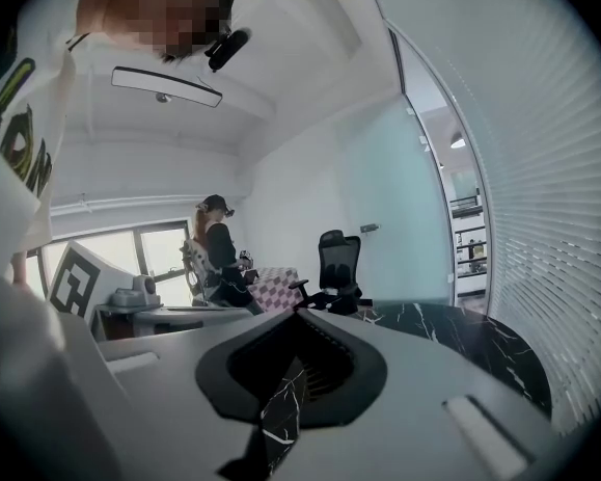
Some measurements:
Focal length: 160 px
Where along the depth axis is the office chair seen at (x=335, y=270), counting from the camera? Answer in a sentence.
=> The office chair seen at (x=335, y=270) is at a depth of 157.7 centimetres.
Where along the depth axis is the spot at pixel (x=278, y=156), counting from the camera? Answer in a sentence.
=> The spot at pixel (x=278, y=156) is at a depth of 222.9 centimetres.
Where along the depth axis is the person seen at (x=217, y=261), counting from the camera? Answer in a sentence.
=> The person seen at (x=217, y=261) is at a depth of 103.2 centimetres.
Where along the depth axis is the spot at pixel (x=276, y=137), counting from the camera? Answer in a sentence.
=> The spot at pixel (x=276, y=137) is at a depth of 219.8 centimetres.
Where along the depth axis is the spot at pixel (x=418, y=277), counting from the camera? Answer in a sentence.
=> The spot at pixel (x=418, y=277) is at a depth of 140.1 centimetres.
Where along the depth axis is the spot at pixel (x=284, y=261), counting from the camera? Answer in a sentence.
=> The spot at pixel (x=284, y=261) is at a depth of 242.1 centimetres.
